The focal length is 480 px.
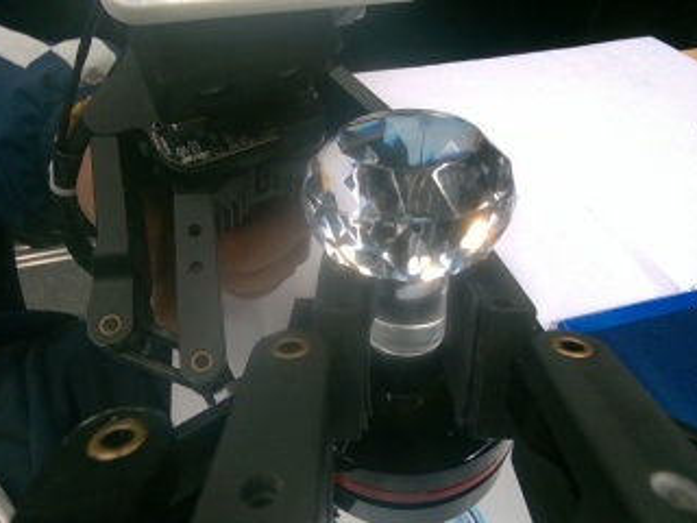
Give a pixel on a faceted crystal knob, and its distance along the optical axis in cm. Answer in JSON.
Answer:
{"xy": [408, 190], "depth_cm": 6.8}

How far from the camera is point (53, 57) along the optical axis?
21.5 centimetres

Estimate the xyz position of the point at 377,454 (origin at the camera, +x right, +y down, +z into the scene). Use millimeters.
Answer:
(5, 34, 83)

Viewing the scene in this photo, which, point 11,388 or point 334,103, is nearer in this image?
point 334,103

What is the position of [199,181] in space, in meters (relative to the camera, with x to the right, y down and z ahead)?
(-0.039, -0.021, 0.126)

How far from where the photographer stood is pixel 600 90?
0.417m

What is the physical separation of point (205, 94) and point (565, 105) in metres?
0.369

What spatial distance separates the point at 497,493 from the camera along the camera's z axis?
7.22 inches

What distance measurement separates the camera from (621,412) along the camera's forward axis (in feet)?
0.184

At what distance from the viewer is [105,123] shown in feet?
0.402

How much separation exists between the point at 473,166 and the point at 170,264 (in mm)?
91

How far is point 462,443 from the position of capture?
83 mm

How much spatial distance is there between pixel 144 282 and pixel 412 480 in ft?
0.270

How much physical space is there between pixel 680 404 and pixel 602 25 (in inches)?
54.47

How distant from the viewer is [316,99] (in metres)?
0.135

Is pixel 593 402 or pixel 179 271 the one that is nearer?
pixel 593 402

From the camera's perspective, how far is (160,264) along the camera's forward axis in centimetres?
13.0

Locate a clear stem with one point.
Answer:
(408, 323)
